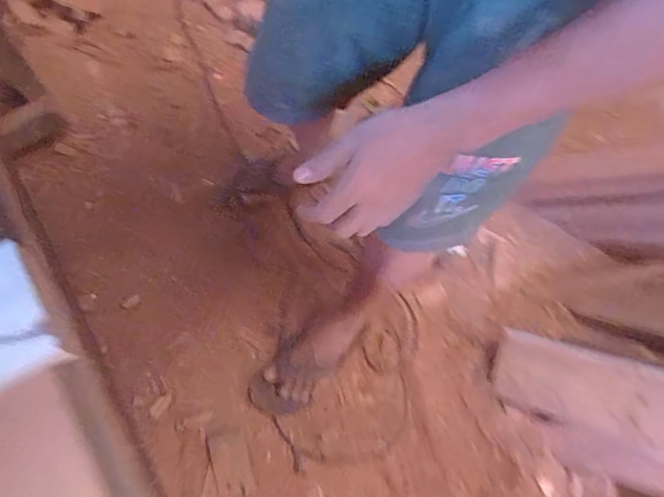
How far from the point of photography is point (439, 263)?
3.632 ft

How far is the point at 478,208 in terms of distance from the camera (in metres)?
0.61

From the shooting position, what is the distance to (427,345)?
106.4 centimetres

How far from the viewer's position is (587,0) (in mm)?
400

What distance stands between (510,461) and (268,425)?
44.5 centimetres

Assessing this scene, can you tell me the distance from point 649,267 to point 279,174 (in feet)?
2.87

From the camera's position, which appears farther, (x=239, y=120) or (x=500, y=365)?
(x=239, y=120)

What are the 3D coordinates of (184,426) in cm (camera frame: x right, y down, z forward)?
(-28.7, 34.3, 87.8)

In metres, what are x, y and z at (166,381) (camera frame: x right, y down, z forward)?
(-0.337, 0.269, 0.910)

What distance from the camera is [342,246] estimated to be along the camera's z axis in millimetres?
1054

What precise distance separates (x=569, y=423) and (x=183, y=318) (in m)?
0.75

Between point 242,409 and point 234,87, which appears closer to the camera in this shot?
point 242,409

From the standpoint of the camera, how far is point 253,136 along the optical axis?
1.16 meters

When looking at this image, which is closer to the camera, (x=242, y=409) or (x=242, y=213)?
(x=242, y=409)

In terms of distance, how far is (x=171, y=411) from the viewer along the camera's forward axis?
88.0 cm

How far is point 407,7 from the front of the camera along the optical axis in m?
0.52

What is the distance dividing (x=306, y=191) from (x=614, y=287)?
0.74 meters

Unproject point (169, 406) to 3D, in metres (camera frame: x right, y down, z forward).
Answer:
(-0.321, 0.309, 0.883)

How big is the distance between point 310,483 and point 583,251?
85.0 centimetres

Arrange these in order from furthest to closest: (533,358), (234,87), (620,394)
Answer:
(234,87) → (533,358) → (620,394)

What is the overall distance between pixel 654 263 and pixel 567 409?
505 mm

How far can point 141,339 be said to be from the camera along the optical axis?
0.95 metres

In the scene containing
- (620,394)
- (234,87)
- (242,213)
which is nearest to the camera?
(620,394)
